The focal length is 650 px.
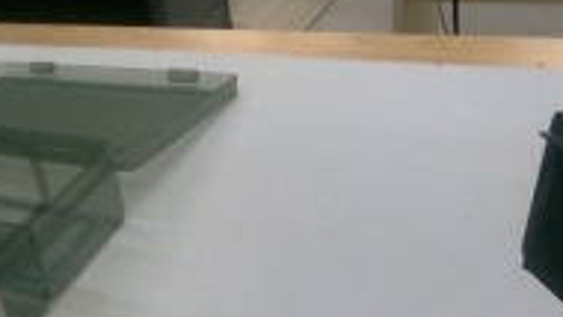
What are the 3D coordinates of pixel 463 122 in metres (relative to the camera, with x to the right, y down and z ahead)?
(0.092, -0.019, 0.357)

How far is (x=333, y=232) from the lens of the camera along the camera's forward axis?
285 millimetres

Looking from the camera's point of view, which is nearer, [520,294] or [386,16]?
[520,294]

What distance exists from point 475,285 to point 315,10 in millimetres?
2519

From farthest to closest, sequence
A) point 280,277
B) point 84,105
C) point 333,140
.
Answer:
point 84,105, point 333,140, point 280,277

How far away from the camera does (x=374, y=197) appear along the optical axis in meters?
0.307

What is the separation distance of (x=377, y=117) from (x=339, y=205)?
8.6 centimetres

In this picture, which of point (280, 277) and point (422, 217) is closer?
point (280, 277)

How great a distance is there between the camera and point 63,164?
299 mm

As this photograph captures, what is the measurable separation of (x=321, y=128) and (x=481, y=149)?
0.265 ft

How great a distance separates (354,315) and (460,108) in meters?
0.169

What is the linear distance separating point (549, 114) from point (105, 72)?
0.906 feet

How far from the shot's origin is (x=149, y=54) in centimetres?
49.5

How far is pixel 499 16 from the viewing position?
62.13 inches

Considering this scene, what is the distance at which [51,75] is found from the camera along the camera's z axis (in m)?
0.453

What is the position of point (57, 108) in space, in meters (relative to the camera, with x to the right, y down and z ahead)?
(-0.149, -0.034, 0.413)

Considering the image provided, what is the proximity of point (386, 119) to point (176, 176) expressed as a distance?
0.120m

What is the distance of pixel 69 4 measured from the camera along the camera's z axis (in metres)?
1.305

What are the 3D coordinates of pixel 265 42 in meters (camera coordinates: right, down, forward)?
(-0.015, -0.094, 0.529)

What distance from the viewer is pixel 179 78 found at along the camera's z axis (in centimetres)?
42.5

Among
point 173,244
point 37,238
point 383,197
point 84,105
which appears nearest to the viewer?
point 37,238

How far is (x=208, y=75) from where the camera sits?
0.420m

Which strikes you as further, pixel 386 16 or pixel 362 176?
pixel 386 16
